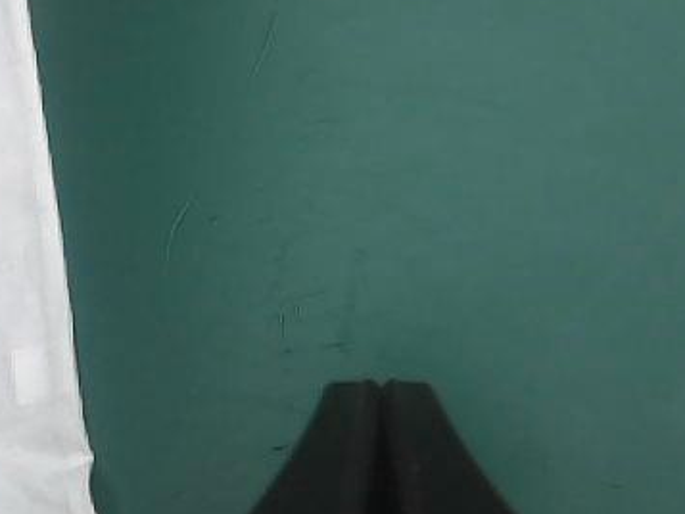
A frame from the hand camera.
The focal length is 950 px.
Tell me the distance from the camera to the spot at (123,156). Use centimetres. 37.4cm
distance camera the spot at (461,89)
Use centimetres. 36.8cm
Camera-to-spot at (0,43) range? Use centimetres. 38.2cm
